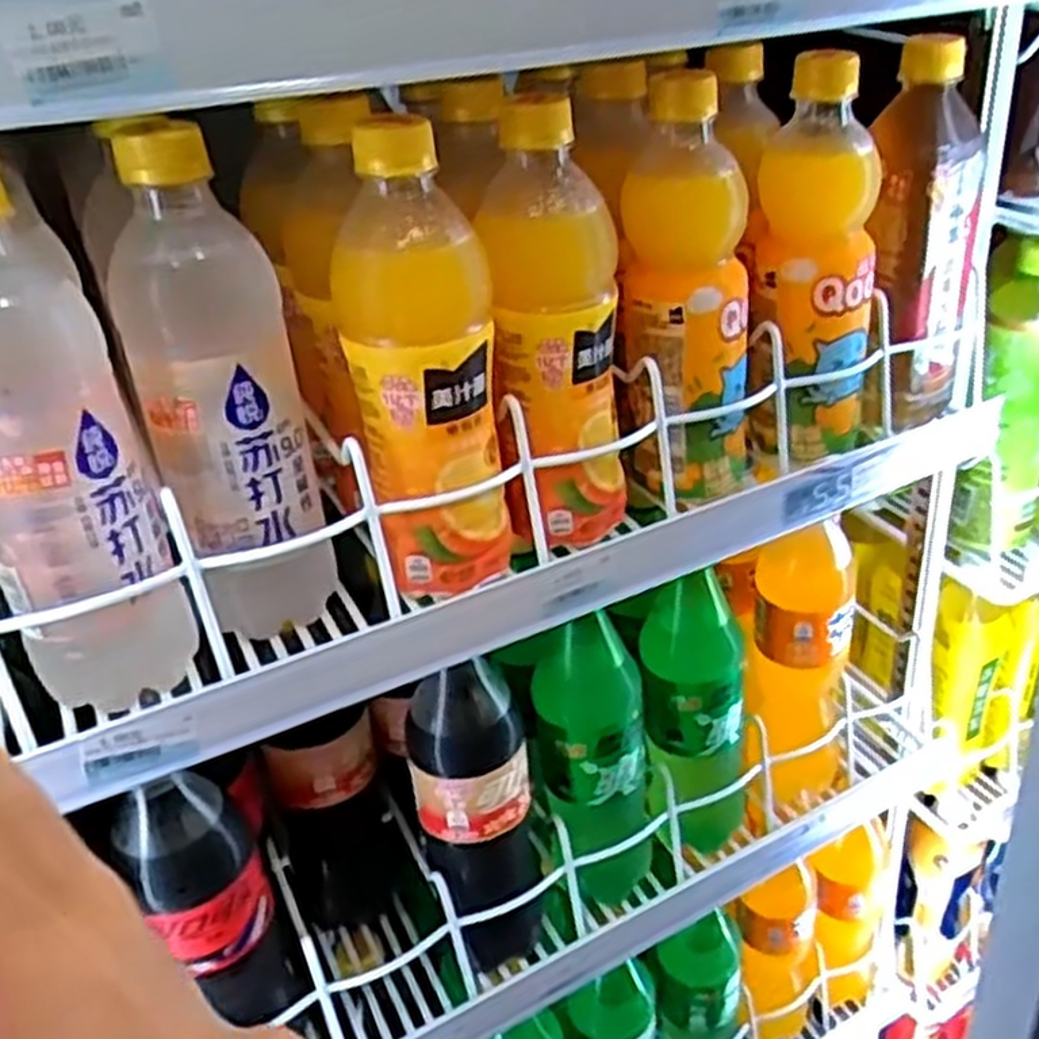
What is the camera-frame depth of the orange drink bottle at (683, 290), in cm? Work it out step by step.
Edge pixels: (683, 70), (683, 510)
Real span across the view ≈ 21.5 cm
Apparent span = 510 - 70 = 440 px
Focal length ≈ 1010 px
Depth = focal length * real span / apparent span = 1010 * 21.5 / 440 = 49.4 cm
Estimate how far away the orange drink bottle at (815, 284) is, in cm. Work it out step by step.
Edge pixels: (826, 48), (804, 464)
Real span across the view ≈ 21.5 cm
Apparent span = sqrt((826 - 804)^2 + (464 - 48)^2) = 417 px
Depth = focal length * real span / apparent span = 1010 * 21.5 / 417 = 52.1 cm
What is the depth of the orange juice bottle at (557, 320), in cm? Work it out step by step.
Edge pixels: (528, 92), (584, 548)
Real span across the view ≈ 21.4 cm
Apparent span = sqrt((584 - 528)^2 + (548 - 92)^2) = 459 px
Depth = focal length * real span / apparent span = 1010 * 21.4 / 459 = 47.1 cm
